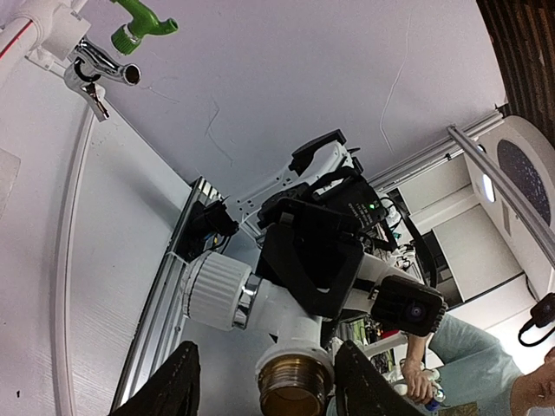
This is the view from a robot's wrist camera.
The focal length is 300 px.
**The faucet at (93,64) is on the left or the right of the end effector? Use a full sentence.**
Compared with the jaws, the faucet at (93,64) is off to the left.

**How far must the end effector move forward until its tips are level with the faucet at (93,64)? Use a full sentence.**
The faucet at (93,64) lies ahead of the gripper tips, along the gripper axis, by 16.9 cm.

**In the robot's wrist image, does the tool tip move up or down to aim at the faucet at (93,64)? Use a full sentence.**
In the wrist camera image, pointing straight at the faucet at (93,64) requires the gripper to move up.

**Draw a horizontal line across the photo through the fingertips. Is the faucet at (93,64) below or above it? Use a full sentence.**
The faucet at (93,64) appears above the fingertips in the photo.

